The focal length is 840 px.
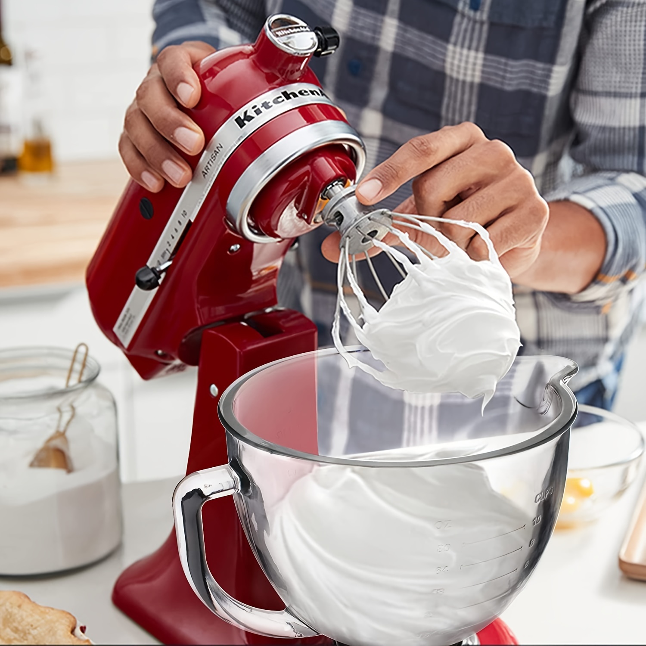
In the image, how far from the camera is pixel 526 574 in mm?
487

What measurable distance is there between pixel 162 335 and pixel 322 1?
0.54 meters

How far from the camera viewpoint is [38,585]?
2.30 ft

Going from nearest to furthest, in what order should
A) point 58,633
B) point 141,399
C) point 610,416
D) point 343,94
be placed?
point 58,633 → point 610,416 → point 343,94 → point 141,399

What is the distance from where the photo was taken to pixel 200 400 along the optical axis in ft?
2.10

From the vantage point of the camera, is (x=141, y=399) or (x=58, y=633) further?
(x=141, y=399)

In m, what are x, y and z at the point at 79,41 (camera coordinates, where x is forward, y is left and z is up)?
(2.22, 0.64, 0.74)

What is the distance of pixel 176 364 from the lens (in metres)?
0.73

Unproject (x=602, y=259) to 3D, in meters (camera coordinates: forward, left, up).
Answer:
(0.90, -0.30, 0.07)

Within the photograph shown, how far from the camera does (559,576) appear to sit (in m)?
0.72

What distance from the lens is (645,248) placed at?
938mm

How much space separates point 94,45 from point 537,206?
1.89 metres

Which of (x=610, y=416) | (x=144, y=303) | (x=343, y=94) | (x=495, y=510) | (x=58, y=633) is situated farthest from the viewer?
(x=343, y=94)

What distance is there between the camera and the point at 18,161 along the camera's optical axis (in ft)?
6.82

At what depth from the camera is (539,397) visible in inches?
20.6

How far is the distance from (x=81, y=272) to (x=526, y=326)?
2.79 ft

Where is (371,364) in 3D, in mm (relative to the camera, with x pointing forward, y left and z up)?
(555, -32, -27)

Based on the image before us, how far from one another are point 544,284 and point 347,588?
530mm

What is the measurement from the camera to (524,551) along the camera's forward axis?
0.47 metres

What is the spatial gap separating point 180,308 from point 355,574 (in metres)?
0.28

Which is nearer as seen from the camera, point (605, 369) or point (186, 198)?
point (186, 198)

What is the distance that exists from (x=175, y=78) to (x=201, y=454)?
0.92 feet

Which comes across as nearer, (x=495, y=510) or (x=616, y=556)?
(x=495, y=510)
